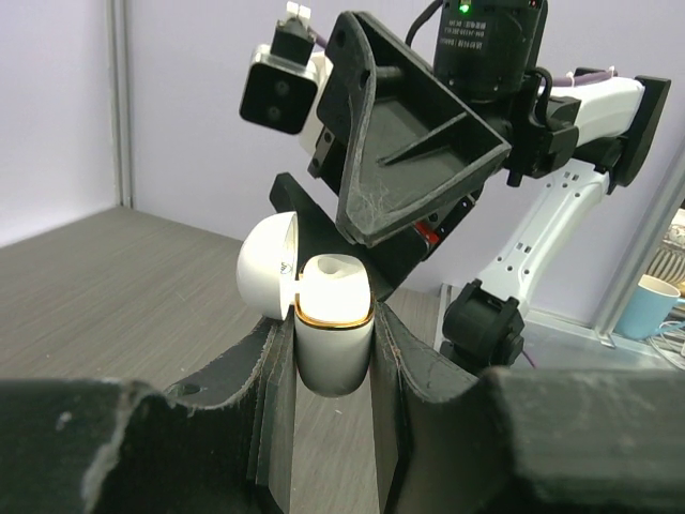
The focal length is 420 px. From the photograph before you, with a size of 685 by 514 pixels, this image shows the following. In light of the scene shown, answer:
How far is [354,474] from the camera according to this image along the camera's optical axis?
412 mm

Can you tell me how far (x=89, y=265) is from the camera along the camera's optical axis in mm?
676

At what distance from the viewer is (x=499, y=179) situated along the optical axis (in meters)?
0.728

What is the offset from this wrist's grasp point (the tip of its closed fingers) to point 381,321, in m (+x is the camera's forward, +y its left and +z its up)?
(-0.031, -0.014, 0.001)

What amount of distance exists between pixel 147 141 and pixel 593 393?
0.985 m

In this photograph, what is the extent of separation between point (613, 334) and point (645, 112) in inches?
18.25

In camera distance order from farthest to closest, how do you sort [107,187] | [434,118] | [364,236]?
[107,187] > [434,118] > [364,236]

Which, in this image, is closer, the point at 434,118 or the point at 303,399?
the point at 434,118

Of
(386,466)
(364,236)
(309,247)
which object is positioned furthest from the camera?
(309,247)

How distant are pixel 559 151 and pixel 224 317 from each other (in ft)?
1.580

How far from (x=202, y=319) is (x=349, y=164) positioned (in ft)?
1.666

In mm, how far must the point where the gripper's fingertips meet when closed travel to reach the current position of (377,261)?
93

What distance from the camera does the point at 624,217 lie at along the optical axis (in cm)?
69.4

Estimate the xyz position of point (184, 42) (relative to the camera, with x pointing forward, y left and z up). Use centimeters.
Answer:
(78.1, 29.8, 40.7)

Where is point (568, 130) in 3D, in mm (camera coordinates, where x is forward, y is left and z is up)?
(296, -160, 92)

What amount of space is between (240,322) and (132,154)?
0.531 m

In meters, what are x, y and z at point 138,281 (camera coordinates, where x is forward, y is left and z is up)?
(0.659, 0.323, -0.034)

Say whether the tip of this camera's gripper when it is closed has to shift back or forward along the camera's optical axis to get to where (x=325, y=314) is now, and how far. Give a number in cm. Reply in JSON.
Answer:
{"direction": "back", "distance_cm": 3.9}

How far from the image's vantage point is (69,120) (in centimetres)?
76.4

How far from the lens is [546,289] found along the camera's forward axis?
30.38 inches

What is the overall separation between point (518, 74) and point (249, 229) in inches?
27.71

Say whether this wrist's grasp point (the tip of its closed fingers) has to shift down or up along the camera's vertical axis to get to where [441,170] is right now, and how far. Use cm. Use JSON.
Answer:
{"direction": "up", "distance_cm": 5.2}

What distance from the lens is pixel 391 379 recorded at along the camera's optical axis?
8.2cm

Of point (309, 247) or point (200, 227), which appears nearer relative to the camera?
point (309, 247)

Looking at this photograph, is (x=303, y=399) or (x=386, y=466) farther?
(x=303, y=399)

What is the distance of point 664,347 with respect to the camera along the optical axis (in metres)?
0.747

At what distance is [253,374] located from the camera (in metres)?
0.081
